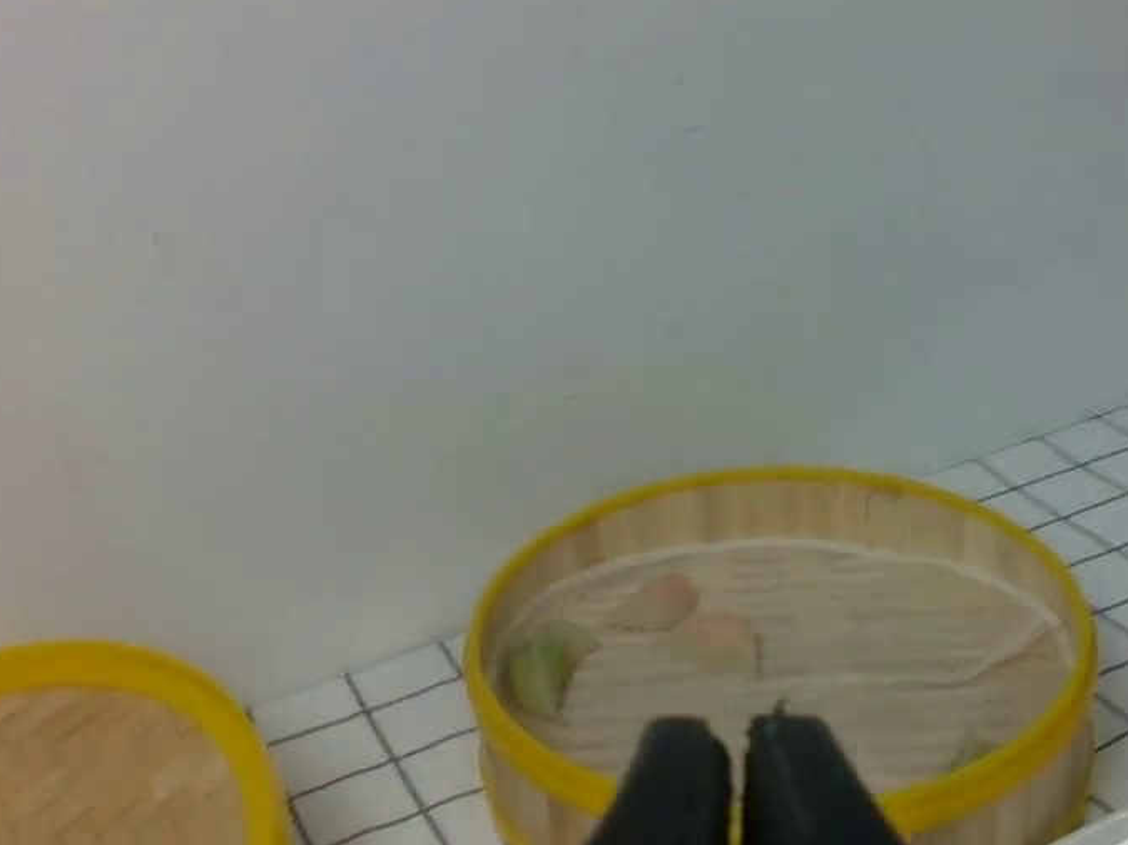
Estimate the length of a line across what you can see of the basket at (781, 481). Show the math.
Physical size ≈ 24.4 cm
Edge pixels: (465, 681), (1095, 673)
Apparent size = √((1095 - 465)² + (681 - 673)²) = 630 px
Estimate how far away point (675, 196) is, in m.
0.705
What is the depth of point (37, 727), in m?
0.594
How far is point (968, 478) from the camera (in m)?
0.865
